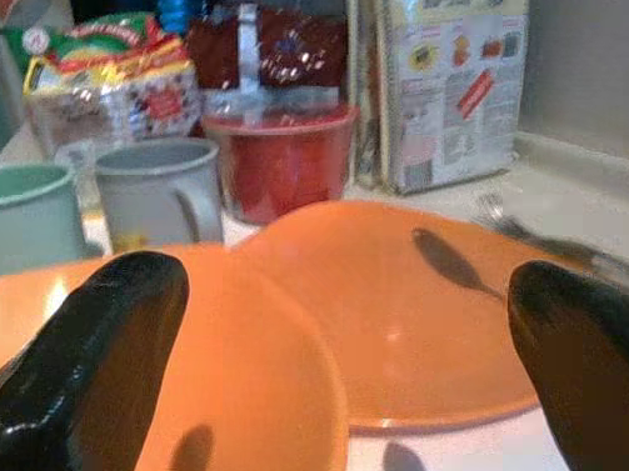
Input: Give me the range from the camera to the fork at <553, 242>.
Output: 350mm
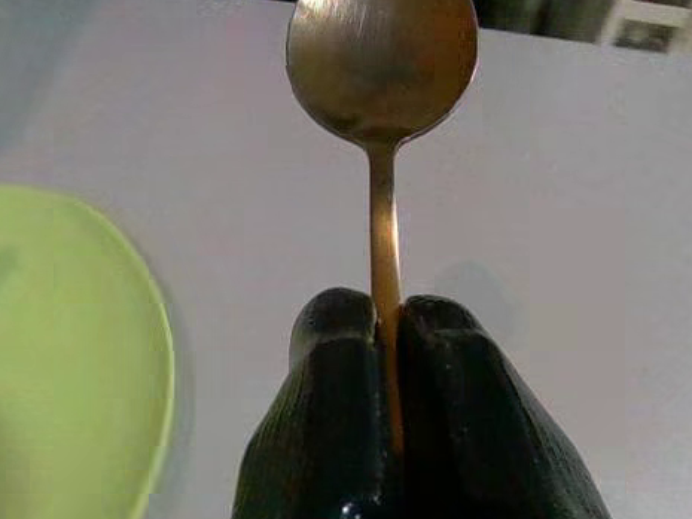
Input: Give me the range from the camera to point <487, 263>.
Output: 290mm
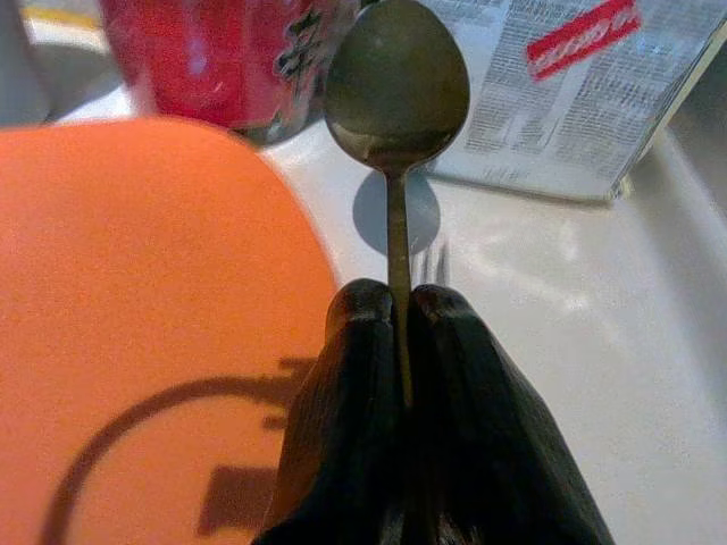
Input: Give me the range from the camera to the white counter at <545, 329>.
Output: 184mm
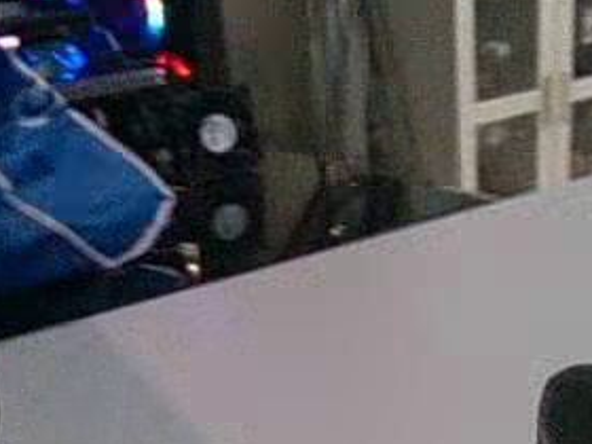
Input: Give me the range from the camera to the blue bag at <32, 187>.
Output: 724mm
